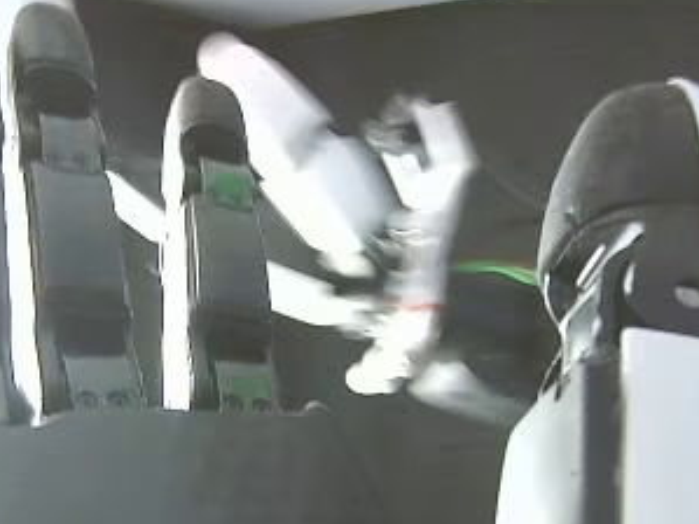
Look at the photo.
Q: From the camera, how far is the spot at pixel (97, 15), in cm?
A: 72.9cm.
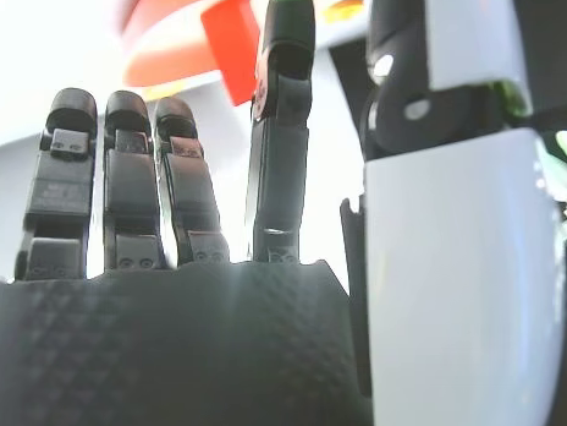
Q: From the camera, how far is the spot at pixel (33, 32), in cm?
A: 21.7cm.
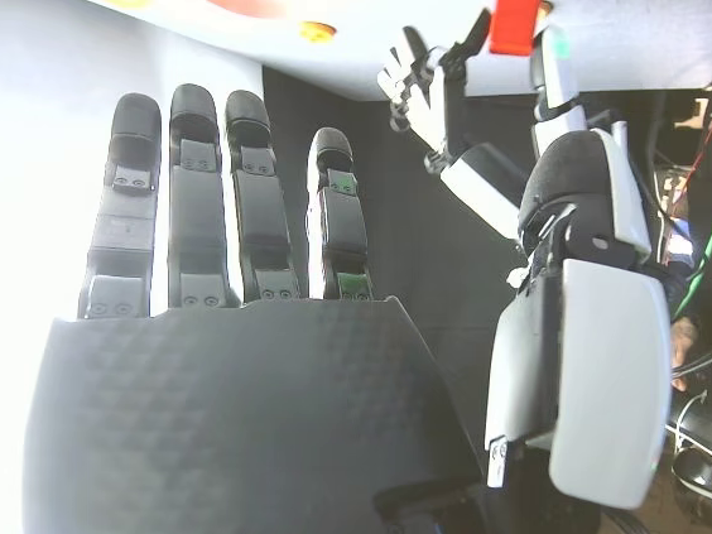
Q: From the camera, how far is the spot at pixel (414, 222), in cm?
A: 102.5cm.
